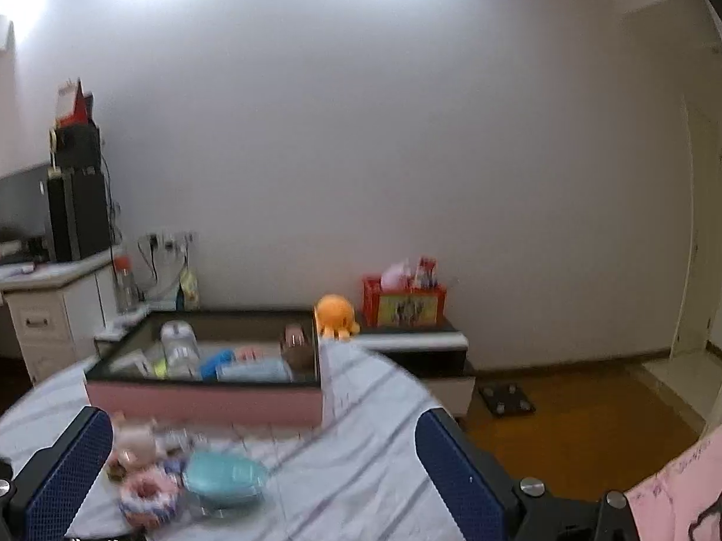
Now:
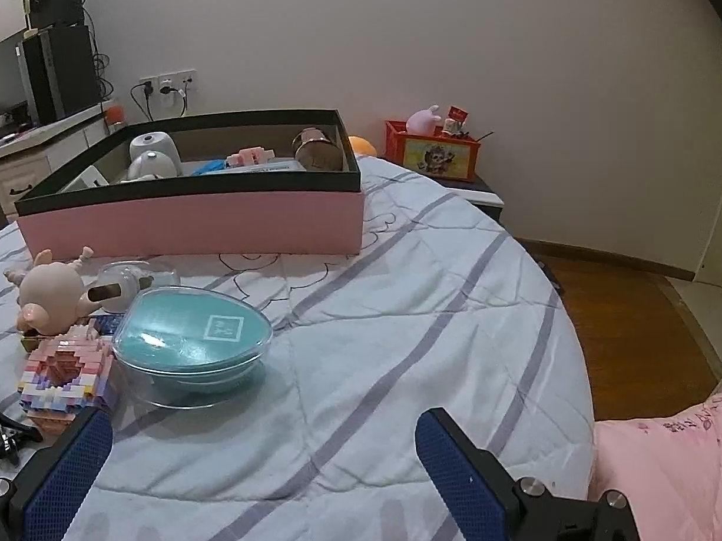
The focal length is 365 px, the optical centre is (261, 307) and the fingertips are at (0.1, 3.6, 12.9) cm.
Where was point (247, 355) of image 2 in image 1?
[254, 485]
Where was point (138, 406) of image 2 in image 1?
[192, 511]
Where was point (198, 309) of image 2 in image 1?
[227, 463]
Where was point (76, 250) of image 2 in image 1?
[133, 413]
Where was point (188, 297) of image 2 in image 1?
[218, 455]
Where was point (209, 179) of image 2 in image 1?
[227, 383]
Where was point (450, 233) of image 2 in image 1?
[385, 405]
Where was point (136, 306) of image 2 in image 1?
[192, 460]
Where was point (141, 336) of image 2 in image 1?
[196, 476]
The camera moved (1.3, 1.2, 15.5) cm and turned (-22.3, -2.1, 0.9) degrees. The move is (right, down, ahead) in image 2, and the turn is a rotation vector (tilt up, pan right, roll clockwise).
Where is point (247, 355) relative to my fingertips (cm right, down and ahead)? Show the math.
Same point in image 1: (254, 485)
Lens distortion: too large to triangulate
Estimated depth ≈ 15.0 cm
Right of the camera = (x - centre x) * depth / focal length = (247 - 261) * 15.0 / 365 = -0.6 cm
Down from the camera = (y - centre y) * depth / focal length = (355 - 307) * 15.0 / 365 = 2.0 cm
From the fingertips = (right, down, depth) - fingertips = (-0.6, 2.0, 15.0) - (0.1, 3.6, 12.9) = (-0.7, -1.6, 2.1) cm
Would closing now pinch that exact spot? no
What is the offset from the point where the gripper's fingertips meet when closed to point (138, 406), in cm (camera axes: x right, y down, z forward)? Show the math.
Same point in image 1: (192, 511)
Lens distortion: large, but it mostly cancels out here
Without the rotation = (192, 511) rotated by (22.3, 2.1, -0.9) degrees = (215, 351)
Disparity in x = 215 - 138 = 77 px
Pixels from centre = 215 - 261 = -46 px
Depth = (focal length * move right - pixels from centre * move ahead) / disparity = (365 * 1.3 - (-46) * 15.5) / 77 = (474.5 - (-713)) / 77 = 1187.5 / 77 = 15.4 cm
Right of the camera ≈ -5.6 cm
Down from the camera ≈ 4.5 cm
From the fingertips = (right, down, depth) - fingertips = (-5.6, 4.5, 15.4) - (0.1, 3.6, 12.9) = (-5.7, 0.9, 2.5) cm
Would closing now pinch that exact spot? no
